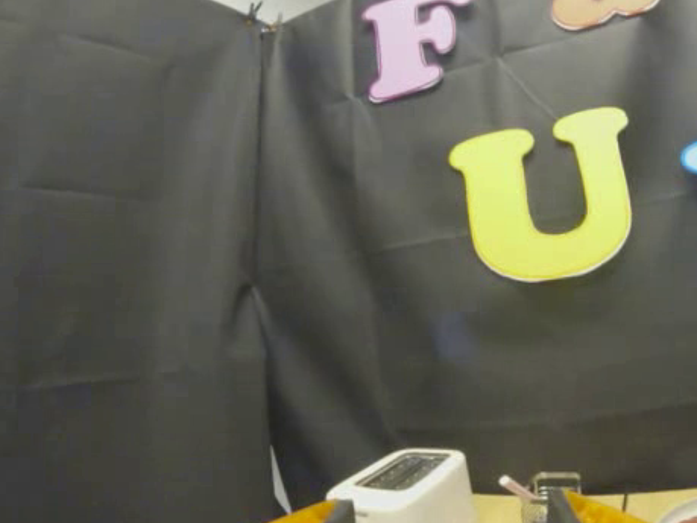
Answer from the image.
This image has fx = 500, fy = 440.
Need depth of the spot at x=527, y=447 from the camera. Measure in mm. 815
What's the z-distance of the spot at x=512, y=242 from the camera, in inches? 34.0
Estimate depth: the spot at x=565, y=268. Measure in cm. 80.1
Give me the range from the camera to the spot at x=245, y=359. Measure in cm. 107.9
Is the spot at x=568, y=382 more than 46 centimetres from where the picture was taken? Yes
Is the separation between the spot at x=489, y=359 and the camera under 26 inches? No
